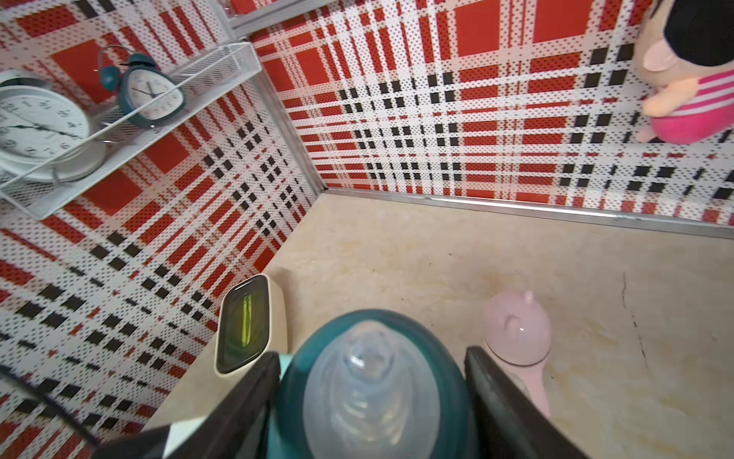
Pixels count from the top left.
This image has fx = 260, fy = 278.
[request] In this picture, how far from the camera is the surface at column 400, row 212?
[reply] The depth is 694 millimetres.
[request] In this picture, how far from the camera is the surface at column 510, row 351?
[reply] The depth is 275 millimetres.
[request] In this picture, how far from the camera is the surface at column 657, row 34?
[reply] The depth is 274 millimetres.
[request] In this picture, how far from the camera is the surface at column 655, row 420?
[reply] The depth is 315 millimetres.
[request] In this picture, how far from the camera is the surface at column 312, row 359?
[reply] The depth is 82 millimetres.
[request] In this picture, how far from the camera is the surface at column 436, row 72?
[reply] The depth is 497 millimetres.
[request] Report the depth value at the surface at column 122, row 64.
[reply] About 397 millimetres from the camera.
